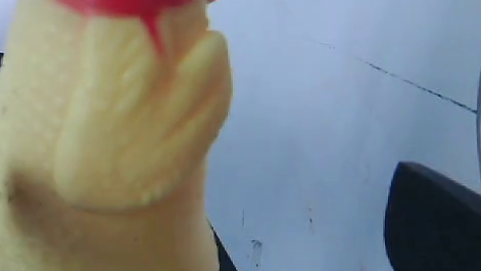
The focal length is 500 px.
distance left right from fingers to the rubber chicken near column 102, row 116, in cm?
1.5 cm to the left
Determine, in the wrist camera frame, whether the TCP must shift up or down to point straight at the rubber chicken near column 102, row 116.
up
